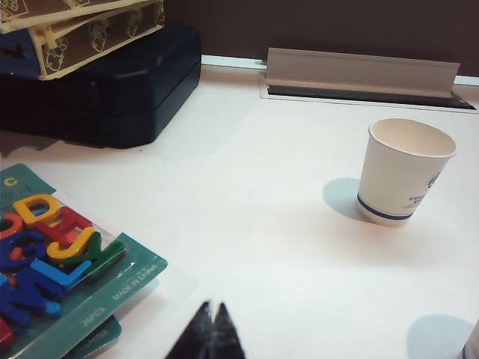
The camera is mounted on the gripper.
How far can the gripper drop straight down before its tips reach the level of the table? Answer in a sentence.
To bring its tips level with the table, the hand must descend 127 millimeters.

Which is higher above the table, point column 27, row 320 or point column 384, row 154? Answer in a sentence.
Of point column 27, row 320 and point column 384, row 154, point column 384, row 154 is higher.

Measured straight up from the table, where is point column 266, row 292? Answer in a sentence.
Measured up from the table, point column 266, row 292 is at 0 millimeters.

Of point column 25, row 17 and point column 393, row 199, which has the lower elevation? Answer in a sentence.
Of point column 25, row 17 and point column 393, row 199, point column 393, row 199 is lower.

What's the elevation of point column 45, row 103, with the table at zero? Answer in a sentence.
Relative to the table, the height of point column 45, row 103 is 48 millimeters.

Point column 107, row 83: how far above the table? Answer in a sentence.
Relative to the table, the height of point column 107, row 83 is 80 millimeters.

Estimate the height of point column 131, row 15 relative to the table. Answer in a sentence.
Relative to the table, the height of point column 131, row 15 is 122 millimeters.

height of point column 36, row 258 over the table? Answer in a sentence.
Measured up from the table, point column 36, row 258 is at 42 millimeters.

